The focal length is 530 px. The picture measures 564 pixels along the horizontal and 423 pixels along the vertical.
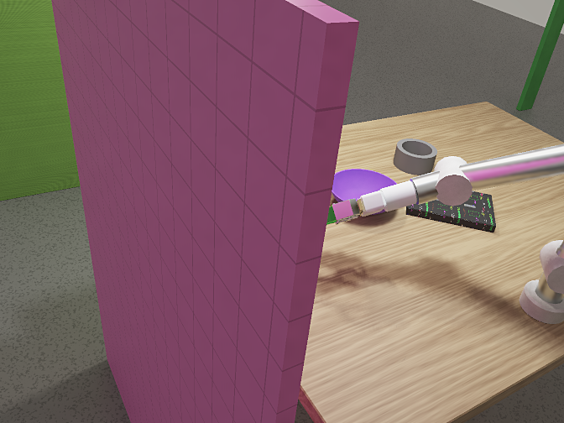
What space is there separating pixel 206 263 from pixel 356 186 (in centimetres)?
71.0

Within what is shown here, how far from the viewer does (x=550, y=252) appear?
85.9 centimetres

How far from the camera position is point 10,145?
1.993m

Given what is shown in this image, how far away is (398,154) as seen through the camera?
1.276 meters

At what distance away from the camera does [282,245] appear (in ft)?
1.180

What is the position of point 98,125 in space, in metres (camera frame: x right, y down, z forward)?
(-0.285, -0.134, 0.846)

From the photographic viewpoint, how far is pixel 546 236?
1.101m

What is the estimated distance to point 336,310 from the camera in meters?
0.873

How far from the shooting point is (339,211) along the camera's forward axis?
871mm

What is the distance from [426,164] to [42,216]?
4.808 ft

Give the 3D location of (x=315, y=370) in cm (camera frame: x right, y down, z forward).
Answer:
(5.0, 23.2, 76.9)

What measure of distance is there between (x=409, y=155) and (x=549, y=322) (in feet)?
1.696

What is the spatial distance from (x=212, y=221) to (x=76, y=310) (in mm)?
1348

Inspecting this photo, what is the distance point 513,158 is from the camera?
82.4cm

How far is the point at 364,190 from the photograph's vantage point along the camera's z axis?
1175mm

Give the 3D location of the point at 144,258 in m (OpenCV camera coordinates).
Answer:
(-0.194, 0.066, 0.765)

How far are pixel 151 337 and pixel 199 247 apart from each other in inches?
15.41
